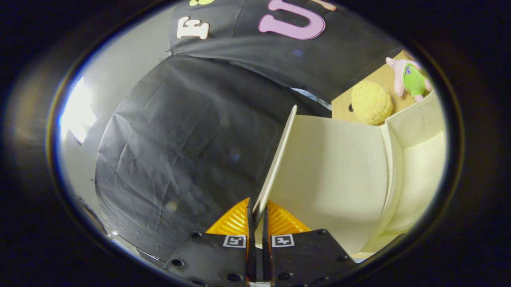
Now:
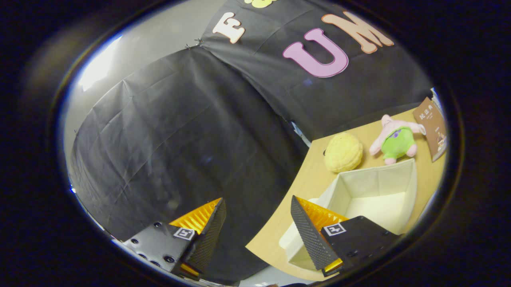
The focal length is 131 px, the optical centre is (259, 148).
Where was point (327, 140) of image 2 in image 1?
[348, 94]
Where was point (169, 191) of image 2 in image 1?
[204, 202]
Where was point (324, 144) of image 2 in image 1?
[346, 99]
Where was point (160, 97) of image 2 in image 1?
[157, 112]
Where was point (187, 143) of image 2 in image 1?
[203, 146]
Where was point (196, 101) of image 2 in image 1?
[195, 102]
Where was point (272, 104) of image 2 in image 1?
[274, 79]
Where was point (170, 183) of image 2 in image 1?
[202, 193]
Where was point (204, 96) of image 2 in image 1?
[201, 95]
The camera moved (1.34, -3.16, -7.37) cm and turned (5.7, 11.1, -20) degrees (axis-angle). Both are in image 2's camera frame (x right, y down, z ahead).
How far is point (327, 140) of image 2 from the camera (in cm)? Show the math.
Same point in image 1: (348, 94)
Lens distortion: too large to triangulate
Depth ≈ 67.9 cm
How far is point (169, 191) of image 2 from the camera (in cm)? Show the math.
Same point in image 1: (204, 202)
Lens distortion: too large to triangulate
Depth ≈ 44.7 cm
